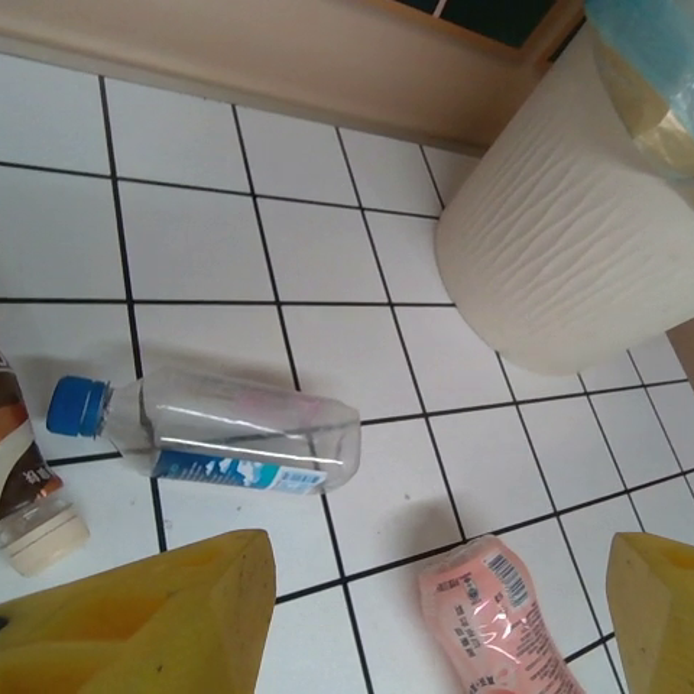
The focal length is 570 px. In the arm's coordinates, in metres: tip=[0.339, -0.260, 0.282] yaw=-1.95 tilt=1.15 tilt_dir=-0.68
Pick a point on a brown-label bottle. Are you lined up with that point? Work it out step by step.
Brown-label bottle: at (12, 476)
Where the gripper would land if lowered straight down: (140, 674)
Gap right in the picture ≈ -0.081 m
Gap up in the picture ≈ 0.073 m
Picture right, in the arm's axes = (cos(yaw), sin(yaw)) = (cos(-1.95), sin(-1.95)) = (-0.370, -0.929)
Picture up, in the arm's axes = (-sin(yaw), cos(yaw)) = (0.929, -0.370)
Move = gap right × picture right + gap up × picture up = -0.081 × (-0.370, -0.929) + 0.073 × (0.929, -0.370) = (0.098, 0.048) m
Target = tip + move = (0.339, -0.260) + (0.098, 0.048) = (0.437, -0.212) m
Length of the move = √(0.098² + 0.048²) = 0.109 m
Lined up (within 0.02 m)? 0.109 ≥ 0.02, so no
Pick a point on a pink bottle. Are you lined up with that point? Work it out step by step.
Pink bottle: at (482, 610)
Where the gripper would land if lowered straight down: (140, 674)
Gap right in the picture ≈ 0.169 m
Gap up in the picture ≈ 0.038 m
Picture right, in the arm's axes = (cos(yaw), sin(yaw)) = (cos(-1.95), sin(-1.95)) = (-0.370, -0.929)
Picture up, in the arm's axes = (-sin(yaw), cos(yaw)) = (0.929, -0.370)
Move = gap right × picture right + gap up × picture up = 0.169 × (-0.370, -0.929) + 0.038 × (0.929, -0.370) = (-0.027, -0.171) m
Target = tip + move = (0.339, -0.260) + (-0.027, -0.171) = (0.312, -0.431) m
Length of the move = √((-0.027)² + (-0.171)²) = 0.173 m
Lined up (within 0.02 m)? 0.173 ≥ 0.02, so no
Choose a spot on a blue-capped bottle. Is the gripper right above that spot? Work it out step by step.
Blue-capped bottle: at (214, 430)
Where the gripper would land if lowered straight down: (140, 674)
Gap right in the picture ≈ -0.002 m
Gap up in the picture ≈ 0.111 m
Picture right, in the arm's axes = (cos(yaw), sin(yaw)) = (cos(-1.95), sin(-1.95)) = (-0.370, -0.929)
Picture up, in the arm's axes = (-sin(yaw), cos(yaw)) = (0.929, -0.370)
Move = gap right × picture right + gap up × picture up = -0.002 × (-0.370, -0.929) + 0.111 × (0.929, -0.370) = (0.104, -0.039) m
Target = tip + move = (0.339, -0.260) + (0.104, -0.039) = (0.443, -0.299) m
Length of the move = √(0.104² + (-0.039)²) = 0.111 m
Lined up (within 0.02 m)? 0.111 ≥ 0.02, so no
